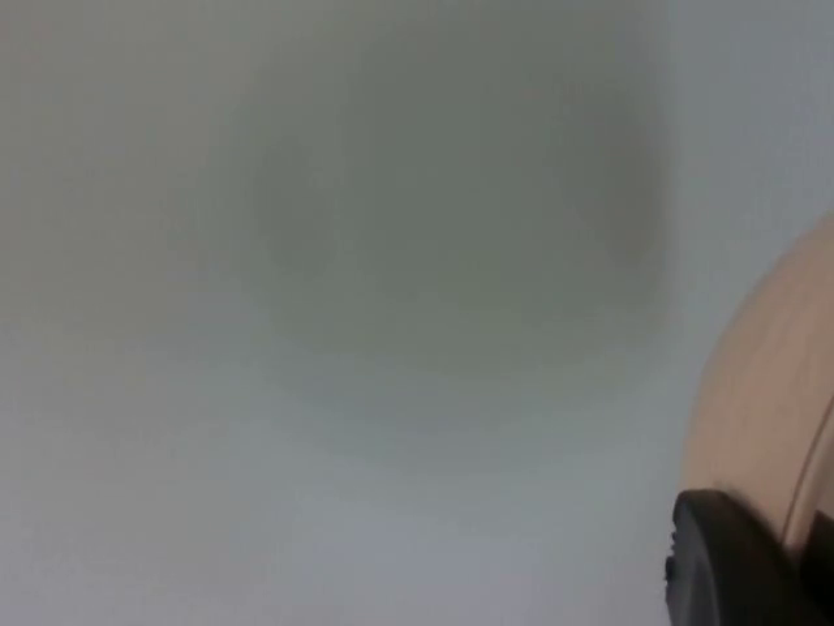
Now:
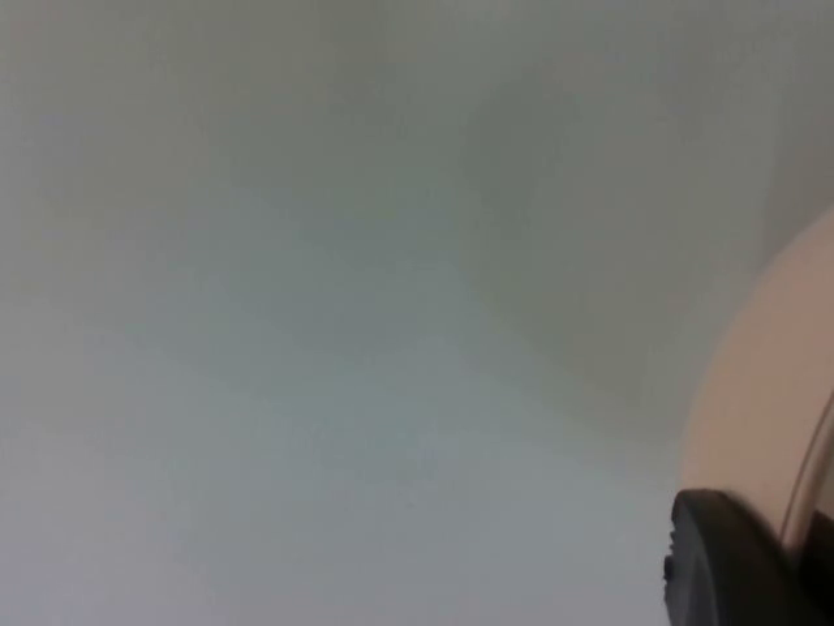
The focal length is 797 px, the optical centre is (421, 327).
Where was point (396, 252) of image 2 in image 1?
[134, 443]
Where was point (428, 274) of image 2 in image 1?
[172, 459]
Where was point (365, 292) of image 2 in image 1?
[104, 492]
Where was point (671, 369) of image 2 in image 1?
[423, 499]
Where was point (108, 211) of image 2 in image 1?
out of view
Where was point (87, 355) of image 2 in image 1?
out of view
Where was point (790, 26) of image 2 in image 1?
[469, 183]
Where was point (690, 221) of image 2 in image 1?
[416, 362]
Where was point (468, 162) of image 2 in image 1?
[197, 340]
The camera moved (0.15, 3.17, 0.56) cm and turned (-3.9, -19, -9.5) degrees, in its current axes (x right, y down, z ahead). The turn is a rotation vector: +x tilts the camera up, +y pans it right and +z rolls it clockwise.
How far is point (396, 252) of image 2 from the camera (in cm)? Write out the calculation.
Same point in image 1: (134, 443)
Lens distortion: small
Without the rotation = (134, 443) rotated by (3.9, 19, 9.5) degrees = (400, 358)
Disparity in y = 358 − 252 = 106 px
Pixels from centre = 358 − 327 = 31 px
Depth = (focal length × move down − pixels from centre × move ahead) / disparity = (797 × 3.17 − 31 × 0.56) / 106 = (2526.49 − 17.36) / 106 = 2509.13 / 106 = 23.7 cm
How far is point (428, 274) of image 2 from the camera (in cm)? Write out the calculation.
Same point in image 1: (172, 459)
Lens distortion: small
Without the rotation = (172, 459) rotated by (3.9, 19, 9.5) degrees = (431, 379)
Disparity in y = 379 − 274 = 105 px
Pixels from centre = 379 − 327 = 52 px
Depth = (focal length × move down − pixels from centre × move ahead) / disparity = (797 × 3.17 − 52 × 0.56) / 105 = (2526.49 − 29.12) / 105 = 2497.37 / 105 = 23.8 cm
